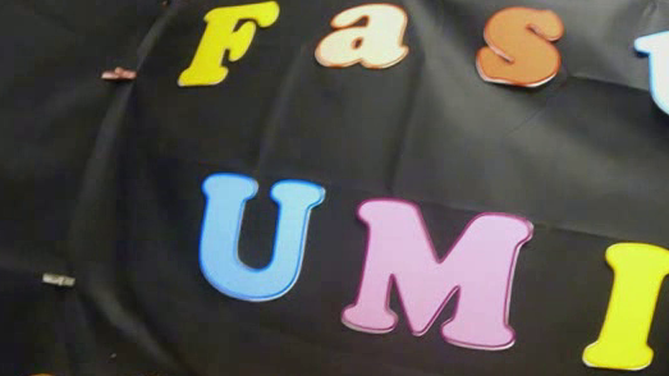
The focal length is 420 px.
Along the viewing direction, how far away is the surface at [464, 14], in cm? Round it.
Maybe 90cm.
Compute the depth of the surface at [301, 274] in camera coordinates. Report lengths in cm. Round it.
Looks like 87cm.
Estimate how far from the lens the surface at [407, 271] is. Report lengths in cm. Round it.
78cm or so.
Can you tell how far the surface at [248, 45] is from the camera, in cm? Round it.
Looks like 111cm.
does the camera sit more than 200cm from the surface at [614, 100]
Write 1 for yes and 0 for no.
0
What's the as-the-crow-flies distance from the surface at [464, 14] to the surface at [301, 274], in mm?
roughly 777mm
